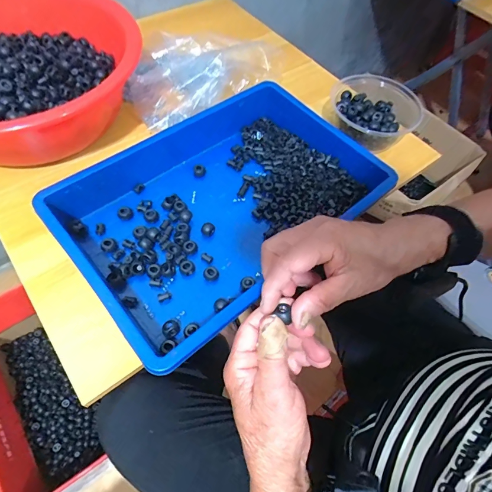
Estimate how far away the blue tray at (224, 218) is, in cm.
42.1
